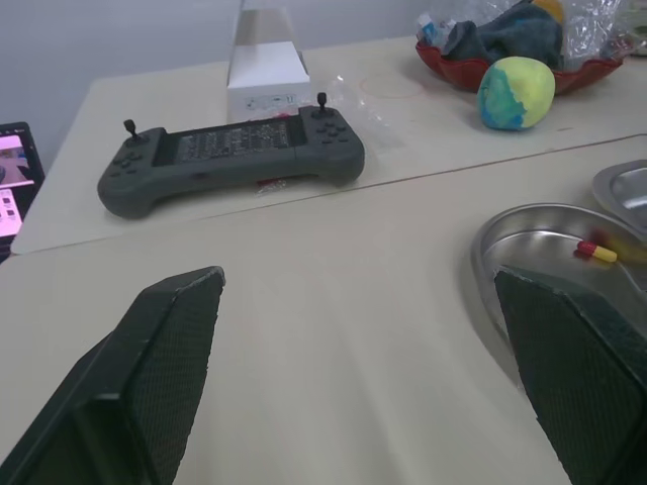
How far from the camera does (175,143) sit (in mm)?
347

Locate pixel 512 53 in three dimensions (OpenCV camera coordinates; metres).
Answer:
(0.197, -0.204, 0.418)

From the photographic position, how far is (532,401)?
8.4cm

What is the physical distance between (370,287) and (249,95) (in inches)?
9.57

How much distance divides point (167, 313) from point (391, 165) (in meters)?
0.317

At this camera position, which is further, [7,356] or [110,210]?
[110,210]

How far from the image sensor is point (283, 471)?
170 mm

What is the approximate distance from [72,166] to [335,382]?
1.182 ft

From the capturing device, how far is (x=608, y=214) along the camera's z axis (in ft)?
0.922

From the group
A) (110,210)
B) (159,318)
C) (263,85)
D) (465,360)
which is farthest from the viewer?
(263,85)

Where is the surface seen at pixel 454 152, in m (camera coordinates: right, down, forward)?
(0.121, -0.087, 0.373)

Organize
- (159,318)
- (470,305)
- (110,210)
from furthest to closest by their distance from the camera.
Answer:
1. (110,210)
2. (470,305)
3. (159,318)

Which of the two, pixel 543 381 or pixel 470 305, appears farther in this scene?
pixel 470 305

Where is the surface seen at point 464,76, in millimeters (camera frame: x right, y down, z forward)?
(156, -190, 445)

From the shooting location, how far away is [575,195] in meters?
0.308

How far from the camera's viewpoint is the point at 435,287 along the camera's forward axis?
9.58 inches

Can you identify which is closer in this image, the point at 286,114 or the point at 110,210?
the point at 110,210

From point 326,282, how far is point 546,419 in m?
0.182

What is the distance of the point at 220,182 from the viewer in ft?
1.067

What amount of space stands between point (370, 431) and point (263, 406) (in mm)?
53

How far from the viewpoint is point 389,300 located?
239 millimetres

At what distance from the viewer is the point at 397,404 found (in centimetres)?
19.0

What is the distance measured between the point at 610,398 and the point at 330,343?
16.6 centimetres
